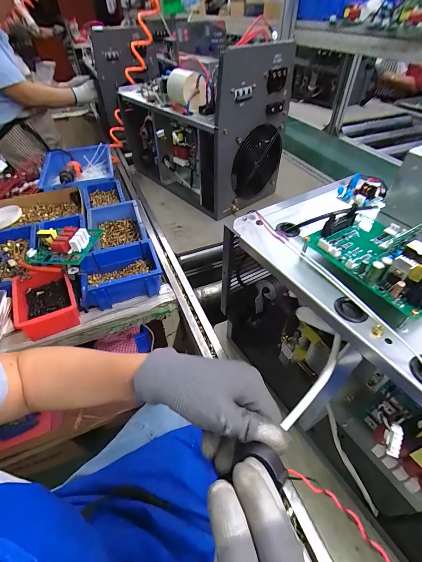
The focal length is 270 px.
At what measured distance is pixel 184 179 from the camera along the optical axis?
987 millimetres

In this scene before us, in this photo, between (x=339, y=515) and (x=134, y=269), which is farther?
(x=134, y=269)

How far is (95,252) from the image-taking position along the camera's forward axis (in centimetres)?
55.0

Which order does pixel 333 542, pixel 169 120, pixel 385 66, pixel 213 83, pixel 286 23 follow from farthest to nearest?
pixel 385 66 → pixel 286 23 → pixel 169 120 → pixel 213 83 → pixel 333 542

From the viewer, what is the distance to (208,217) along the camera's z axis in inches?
31.43

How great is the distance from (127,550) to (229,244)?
0.407m

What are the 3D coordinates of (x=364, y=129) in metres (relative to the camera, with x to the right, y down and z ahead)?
(0.762, -0.753, 1.361)

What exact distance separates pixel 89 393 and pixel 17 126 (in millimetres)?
1304

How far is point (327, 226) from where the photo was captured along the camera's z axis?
296mm

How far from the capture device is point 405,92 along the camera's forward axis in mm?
1789

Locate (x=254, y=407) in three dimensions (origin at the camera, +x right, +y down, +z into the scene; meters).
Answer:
(0.038, 0.110, 0.238)

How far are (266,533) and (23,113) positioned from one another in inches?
56.64

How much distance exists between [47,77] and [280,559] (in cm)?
236.9

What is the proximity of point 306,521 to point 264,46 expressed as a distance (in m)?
0.839

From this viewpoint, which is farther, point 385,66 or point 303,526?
point 385,66

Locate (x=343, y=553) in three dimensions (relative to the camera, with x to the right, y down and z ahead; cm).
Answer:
(15.3, 31.7, 31.7)

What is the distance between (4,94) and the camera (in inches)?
40.00

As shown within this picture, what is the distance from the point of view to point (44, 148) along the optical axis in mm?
1214

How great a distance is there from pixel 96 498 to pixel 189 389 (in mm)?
311

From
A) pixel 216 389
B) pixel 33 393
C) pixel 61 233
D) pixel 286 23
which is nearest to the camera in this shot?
pixel 216 389

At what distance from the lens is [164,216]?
82.8 centimetres

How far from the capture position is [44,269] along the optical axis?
0.548 meters
